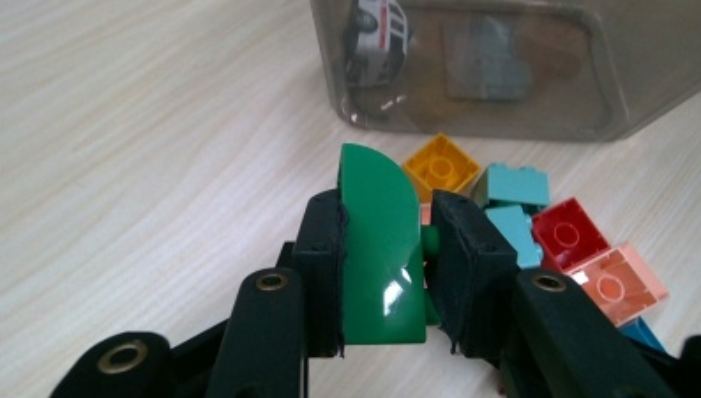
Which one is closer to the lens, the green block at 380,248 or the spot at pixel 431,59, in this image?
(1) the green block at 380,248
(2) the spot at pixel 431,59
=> 1
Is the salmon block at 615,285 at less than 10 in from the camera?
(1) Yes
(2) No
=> 1
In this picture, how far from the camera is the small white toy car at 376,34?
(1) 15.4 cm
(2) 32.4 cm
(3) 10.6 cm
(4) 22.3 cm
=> 4
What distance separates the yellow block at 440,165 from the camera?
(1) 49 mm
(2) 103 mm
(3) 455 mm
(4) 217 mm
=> 4
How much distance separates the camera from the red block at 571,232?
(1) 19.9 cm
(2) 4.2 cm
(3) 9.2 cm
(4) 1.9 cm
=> 1
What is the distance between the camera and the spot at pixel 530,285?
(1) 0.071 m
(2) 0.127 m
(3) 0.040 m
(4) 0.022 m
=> 1
